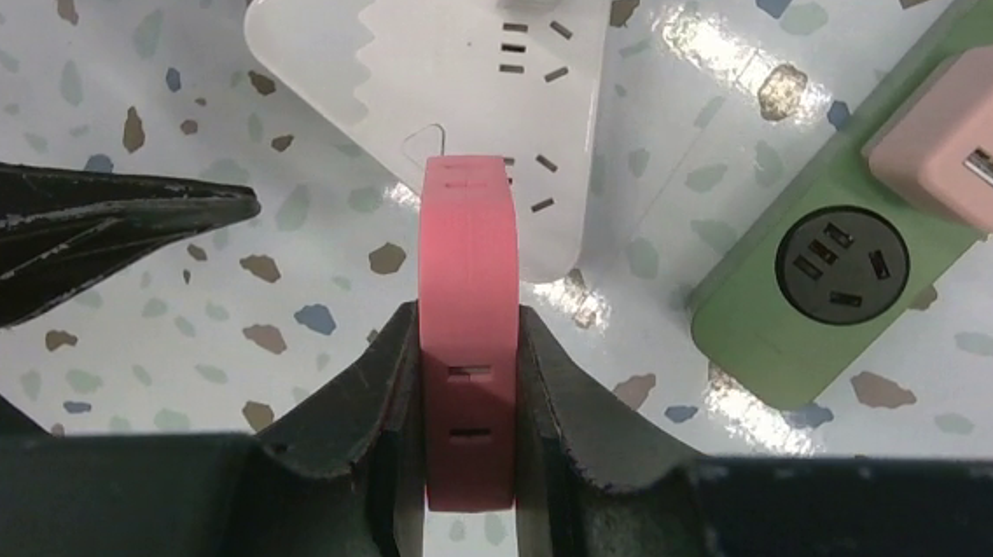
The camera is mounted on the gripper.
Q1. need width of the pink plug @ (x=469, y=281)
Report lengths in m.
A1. 0.016 m or so.

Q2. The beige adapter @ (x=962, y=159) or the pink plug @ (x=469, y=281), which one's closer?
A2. That's the pink plug.

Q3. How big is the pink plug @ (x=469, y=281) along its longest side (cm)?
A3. I'd put the pink plug @ (x=469, y=281) at 6.9 cm.

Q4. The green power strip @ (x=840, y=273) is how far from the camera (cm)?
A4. The green power strip @ (x=840, y=273) sits about 20.4 cm away.

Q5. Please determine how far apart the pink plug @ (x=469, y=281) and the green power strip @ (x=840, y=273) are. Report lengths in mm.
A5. Looks like 144 mm.

